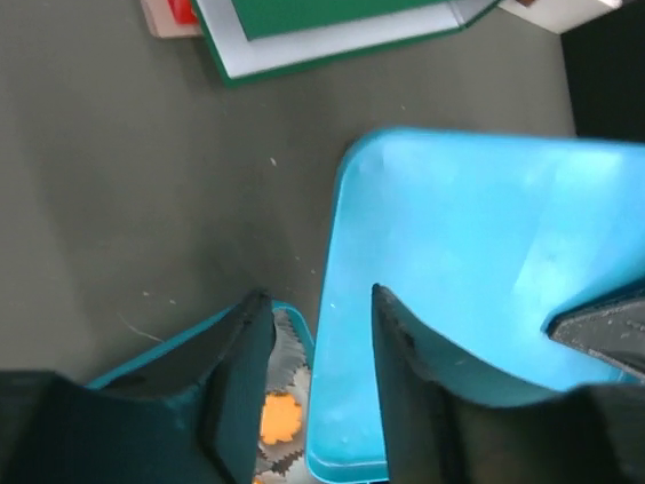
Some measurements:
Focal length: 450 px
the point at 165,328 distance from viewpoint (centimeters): 34.9
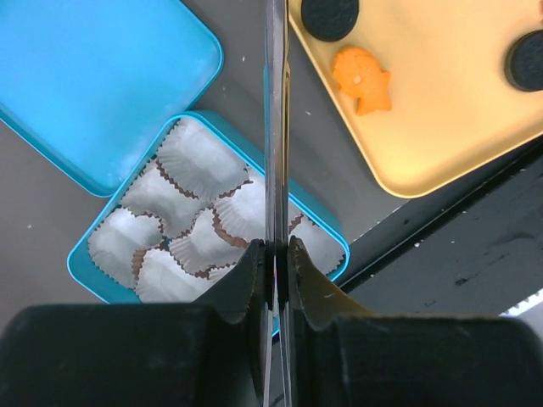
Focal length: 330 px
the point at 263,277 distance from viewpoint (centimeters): 10.2
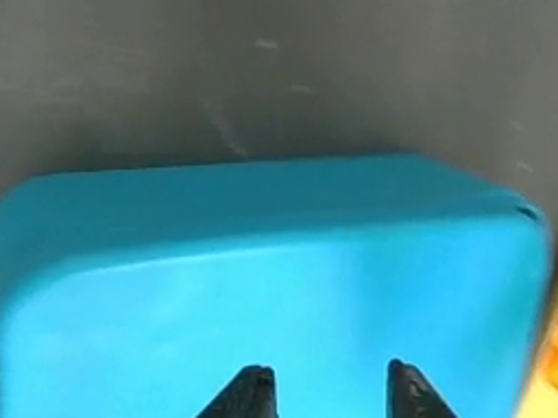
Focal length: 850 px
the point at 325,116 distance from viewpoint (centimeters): 30.8
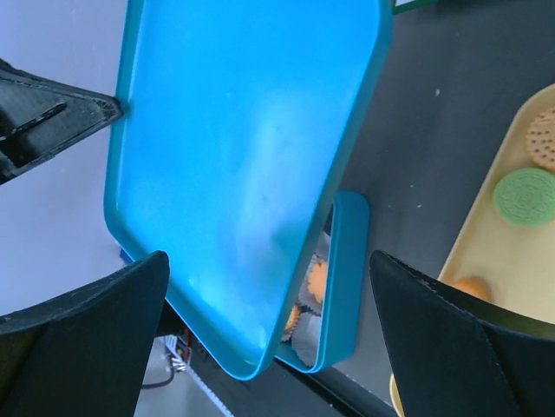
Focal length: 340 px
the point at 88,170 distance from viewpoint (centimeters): 74.4
